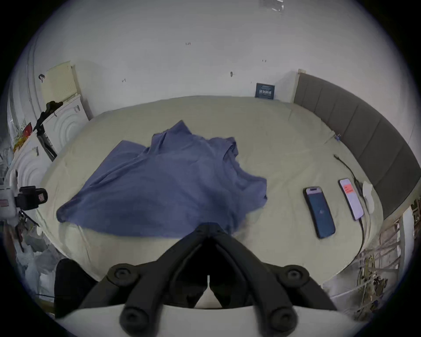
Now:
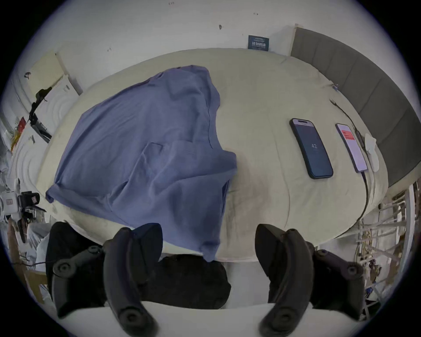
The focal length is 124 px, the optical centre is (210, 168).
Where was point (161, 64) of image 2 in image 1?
[178, 111]
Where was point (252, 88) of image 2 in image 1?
[272, 156]
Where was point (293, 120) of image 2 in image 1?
[306, 189]
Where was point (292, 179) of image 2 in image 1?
[304, 243]
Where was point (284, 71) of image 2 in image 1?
[294, 128]
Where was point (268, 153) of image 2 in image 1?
[288, 225]
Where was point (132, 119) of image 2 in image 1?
[160, 181]
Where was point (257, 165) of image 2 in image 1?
[281, 236]
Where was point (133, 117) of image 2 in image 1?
[161, 179]
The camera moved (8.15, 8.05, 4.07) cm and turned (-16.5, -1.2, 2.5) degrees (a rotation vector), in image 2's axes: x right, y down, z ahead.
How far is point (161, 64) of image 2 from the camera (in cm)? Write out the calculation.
Same point in image 1: (178, 111)
Lens distortion: too large to triangulate
Depth by eye ≈ 48.4 cm
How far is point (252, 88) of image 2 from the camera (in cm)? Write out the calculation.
Same point in image 1: (272, 156)
Lens distortion: too large to triangulate
Depth by eye ≈ 29.9 cm
